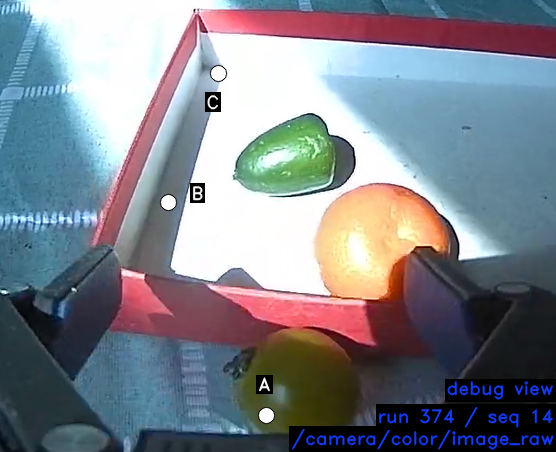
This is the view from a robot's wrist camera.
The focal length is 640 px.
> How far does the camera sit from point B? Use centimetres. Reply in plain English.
It's 26.1cm away.
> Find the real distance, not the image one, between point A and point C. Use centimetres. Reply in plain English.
approx 21.4cm
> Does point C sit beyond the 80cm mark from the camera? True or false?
false
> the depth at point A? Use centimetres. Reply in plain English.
About 17.1cm from the camera.
